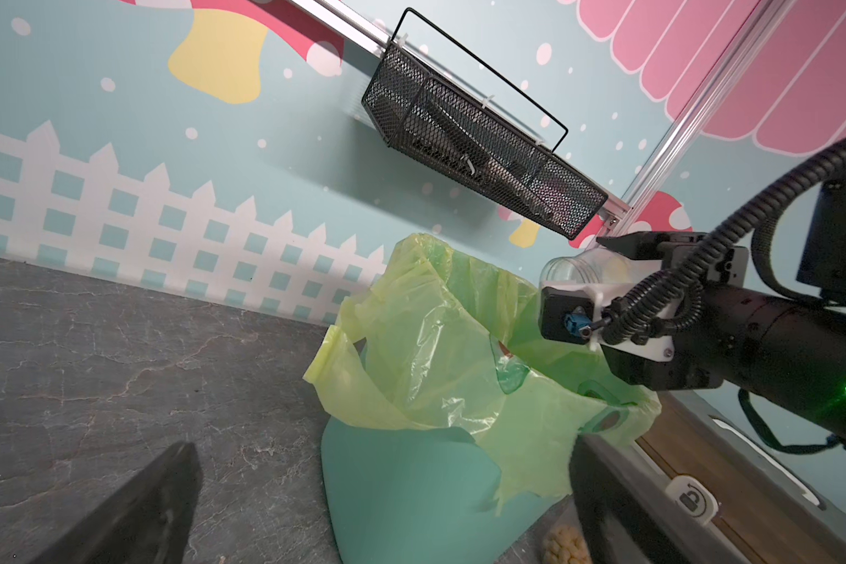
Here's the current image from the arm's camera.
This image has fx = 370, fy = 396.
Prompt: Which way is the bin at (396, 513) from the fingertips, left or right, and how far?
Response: Something like 1.2cm right.

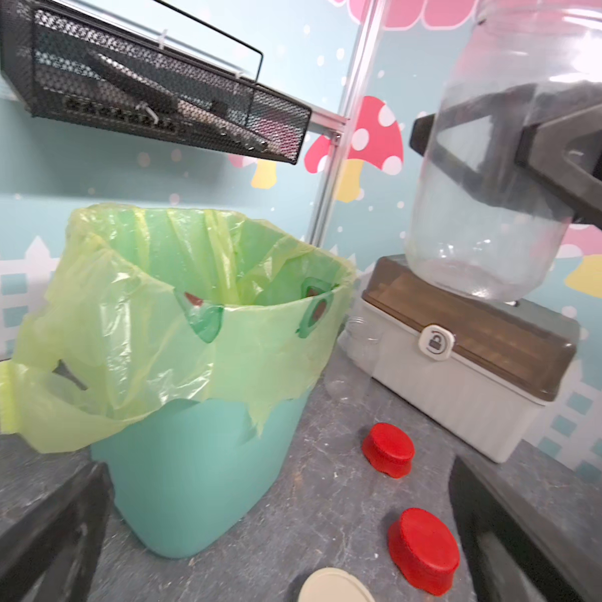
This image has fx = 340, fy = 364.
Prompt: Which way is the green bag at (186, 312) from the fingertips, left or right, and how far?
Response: Something like 5.1cm left.

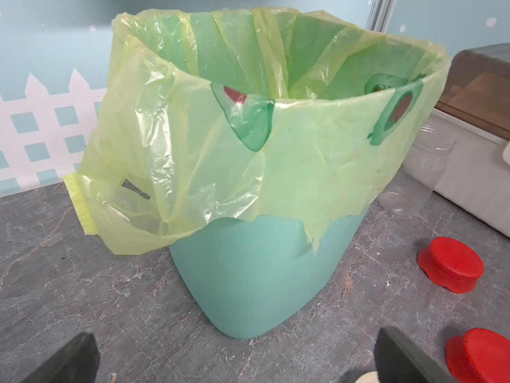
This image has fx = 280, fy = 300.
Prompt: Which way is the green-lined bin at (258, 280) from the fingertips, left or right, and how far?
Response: Something like 1.9cm right.

